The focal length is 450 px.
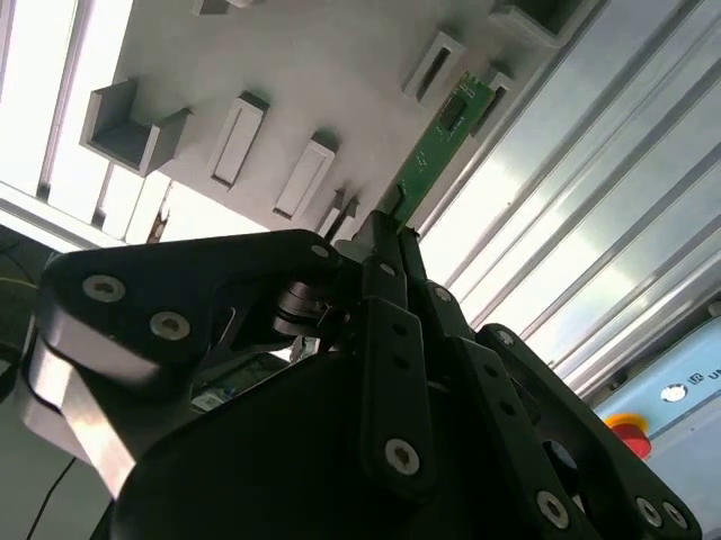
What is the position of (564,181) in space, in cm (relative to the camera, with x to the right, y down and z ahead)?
(13.1, -5.4, 28.3)

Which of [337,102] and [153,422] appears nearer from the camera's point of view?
[153,422]

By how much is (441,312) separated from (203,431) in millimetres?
75

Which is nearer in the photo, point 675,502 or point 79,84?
point 675,502

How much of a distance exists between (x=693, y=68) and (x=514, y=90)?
0.108m

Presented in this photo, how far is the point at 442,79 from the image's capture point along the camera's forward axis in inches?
9.27

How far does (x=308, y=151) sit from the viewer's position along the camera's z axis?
0.266 metres

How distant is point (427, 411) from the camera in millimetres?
77

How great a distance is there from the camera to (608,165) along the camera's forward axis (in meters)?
0.276

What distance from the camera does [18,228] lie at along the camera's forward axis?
1.069ft

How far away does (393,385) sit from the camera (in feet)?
0.258

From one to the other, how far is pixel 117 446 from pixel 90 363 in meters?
0.014

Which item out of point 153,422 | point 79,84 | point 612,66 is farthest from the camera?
point 79,84

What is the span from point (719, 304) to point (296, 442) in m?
0.356

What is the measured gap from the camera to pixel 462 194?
11.49 inches

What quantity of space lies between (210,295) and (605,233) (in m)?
0.290

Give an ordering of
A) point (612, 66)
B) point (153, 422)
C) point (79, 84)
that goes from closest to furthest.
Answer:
point (153, 422), point (612, 66), point (79, 84)

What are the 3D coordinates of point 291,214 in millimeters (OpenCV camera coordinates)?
(-44, -34, 290)

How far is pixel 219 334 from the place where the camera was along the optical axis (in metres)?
0.097

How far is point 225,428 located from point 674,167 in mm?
311

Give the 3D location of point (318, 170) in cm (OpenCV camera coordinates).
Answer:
(-2.5, -5.9, 27.3)

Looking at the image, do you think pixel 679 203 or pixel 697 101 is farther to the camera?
pixel 679 203

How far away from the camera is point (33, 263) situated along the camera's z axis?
132.5 cm
